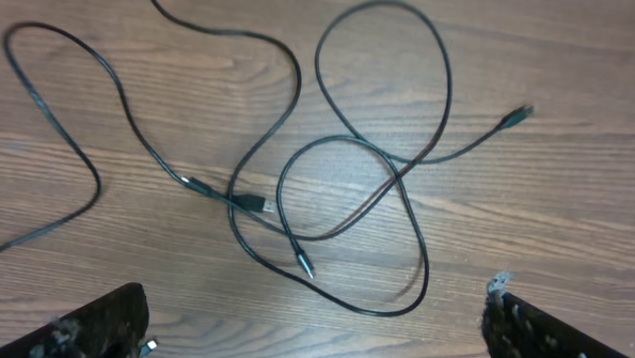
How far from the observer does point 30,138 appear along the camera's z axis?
363mm

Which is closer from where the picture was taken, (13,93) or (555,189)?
(13,93)

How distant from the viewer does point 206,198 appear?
1.231ft

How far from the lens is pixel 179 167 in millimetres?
375

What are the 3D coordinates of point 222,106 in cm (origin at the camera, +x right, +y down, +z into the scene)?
(-10.5, -8.0, 38.4)

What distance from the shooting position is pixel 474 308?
0.396 meters

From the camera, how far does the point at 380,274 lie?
0.388m

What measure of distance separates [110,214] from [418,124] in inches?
13.92

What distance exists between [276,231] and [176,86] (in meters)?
0.194

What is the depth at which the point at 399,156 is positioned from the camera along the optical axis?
399 millimetres

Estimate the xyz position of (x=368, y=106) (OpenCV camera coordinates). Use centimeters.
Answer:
(5.9, -8.3, 39.9)

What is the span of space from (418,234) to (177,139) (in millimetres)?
288

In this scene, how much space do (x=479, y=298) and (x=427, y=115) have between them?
220mm

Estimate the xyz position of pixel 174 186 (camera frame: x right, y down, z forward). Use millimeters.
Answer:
(-154, 8, 373)

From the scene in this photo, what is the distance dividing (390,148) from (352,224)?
0.098 m

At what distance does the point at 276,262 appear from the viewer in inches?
14.88

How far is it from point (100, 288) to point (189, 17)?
30.7 centimetres

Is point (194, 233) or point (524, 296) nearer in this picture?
point (194, 233)

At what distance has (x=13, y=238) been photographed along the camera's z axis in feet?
1.161

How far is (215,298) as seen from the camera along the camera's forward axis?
0.369 metres

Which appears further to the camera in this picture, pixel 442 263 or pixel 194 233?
pixel 442 263
